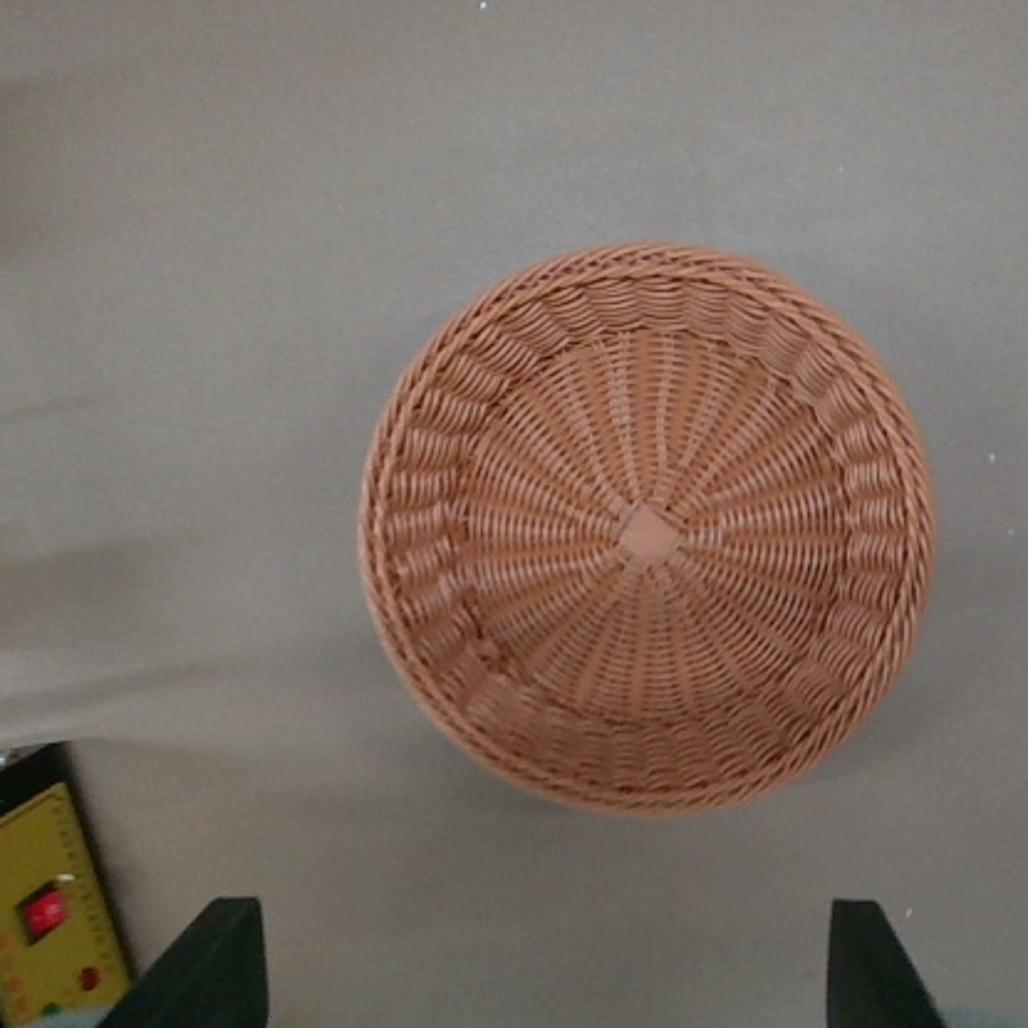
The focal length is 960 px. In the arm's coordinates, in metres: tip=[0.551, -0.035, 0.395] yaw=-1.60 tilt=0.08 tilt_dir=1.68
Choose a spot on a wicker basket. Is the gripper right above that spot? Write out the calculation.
Wicker basket: at (645, 528)
Where the gripper would land: (651, 581)
Error right in the picture ≈ -0.004 m
Error up in the picture ≈ 0.030 m
Picture right, in the arm's axes = (cos(yaw), sin(yaw)) = (cos(-1.60), sin(-1.60)) = (-0.029, -1.000)
Picture up, in the arm's axes = (-sin(yaw), cos(yaw)) = (1.000, -0.029)
Move = error right × picture right + error up × picture up = -0.004 × (-0.029, -1.000) + 0.030 × (1.000, -0.029) = (0.030, 0.003) m
Goal = tip + move = (0.551, -0.035) + (0.030, 0.003) = (0.581, -0.032) m
Distance to move = √(0.030² + 0.003²) = 0.030 m
Lined up (within 0.02 m)? 0.030 ≥ 0.02, so no
